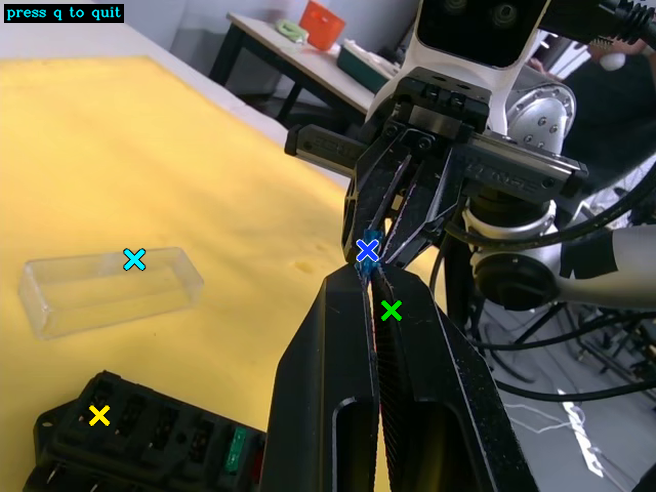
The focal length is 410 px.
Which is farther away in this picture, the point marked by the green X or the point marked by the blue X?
The point marked by the blue X.
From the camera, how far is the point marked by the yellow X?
16.4 centimetres.
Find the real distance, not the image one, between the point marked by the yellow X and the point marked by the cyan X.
12.4 centimetres.
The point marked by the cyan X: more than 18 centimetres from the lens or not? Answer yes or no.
Yes.
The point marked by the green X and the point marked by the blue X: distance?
3.2 centimetres.
